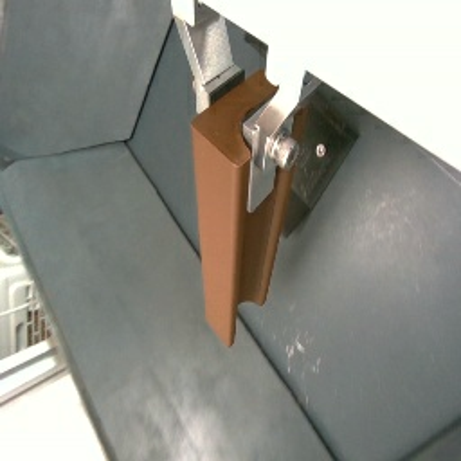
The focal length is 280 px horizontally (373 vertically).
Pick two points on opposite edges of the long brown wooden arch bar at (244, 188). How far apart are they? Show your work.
True size: about 13.1 cm
Opposite edges: (238, 86), (252, 302)
Apparent size = sqrt((252 - 238)^2 + (302 - 86)^2) = 216 px
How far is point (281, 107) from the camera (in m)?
0.105
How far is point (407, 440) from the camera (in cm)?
29.1
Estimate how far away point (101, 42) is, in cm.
41.3
